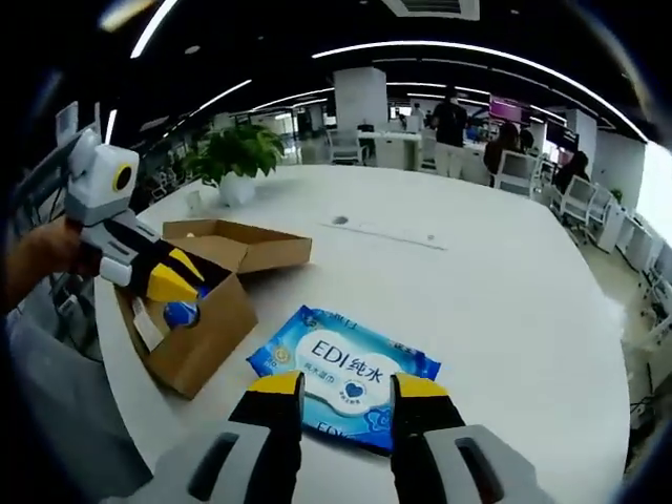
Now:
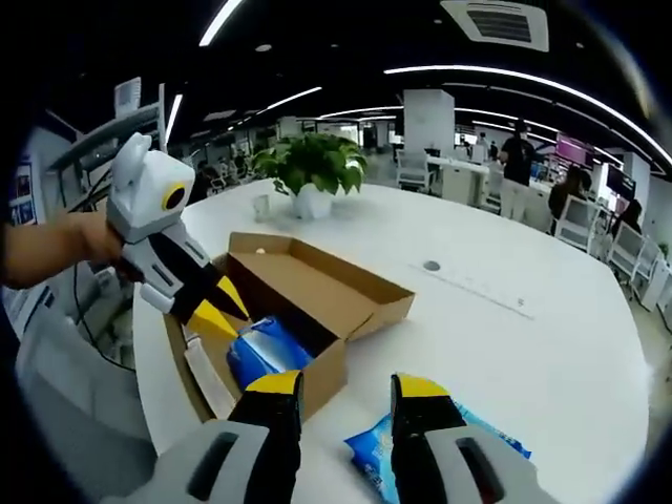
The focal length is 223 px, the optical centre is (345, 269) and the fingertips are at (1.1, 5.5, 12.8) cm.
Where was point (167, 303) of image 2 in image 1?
[126, 272]
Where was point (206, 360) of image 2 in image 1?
[148, 320]
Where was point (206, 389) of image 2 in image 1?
[147, 339]
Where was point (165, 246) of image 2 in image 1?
[118, 228]
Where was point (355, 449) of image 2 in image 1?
[252, 364]
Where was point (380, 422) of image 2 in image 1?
[272, 339]
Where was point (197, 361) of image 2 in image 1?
[142, 323]
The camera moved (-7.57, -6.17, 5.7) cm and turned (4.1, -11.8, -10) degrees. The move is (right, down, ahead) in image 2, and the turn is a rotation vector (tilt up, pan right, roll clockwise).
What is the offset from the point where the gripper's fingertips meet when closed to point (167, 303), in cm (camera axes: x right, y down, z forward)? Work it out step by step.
Match in image 1: (126, 272)
Lens distortion: too large to triangulate
Depth by eye ≈ 13.4 cm
Right of the camera ≈ -14.2 cm
Down from the camera ≈ 2.7 cm
Offset = (right, down, depth) - fingertips = (-14.2, 2.7, 13.4) - (1.1, 5.5, 12.8) = (-15.3, -2.8, 0.6) cm
Between the fingers? no
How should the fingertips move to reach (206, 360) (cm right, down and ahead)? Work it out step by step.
Match in image 1: (148, 320)
Lens distortion: too large to triangulate
Depth by eye ≈ 20.2 cm
Right of the camera ≈ -15.9 cm
Down from the camera ≈ 10.3 cm
Offset = (right, down, depth) - fingertips = (-15.9, 10.3, 20.2) - (1.1, 5.5, 12.8) = (-17.0, 4.8, 7.4) cm
Between the fingers? no
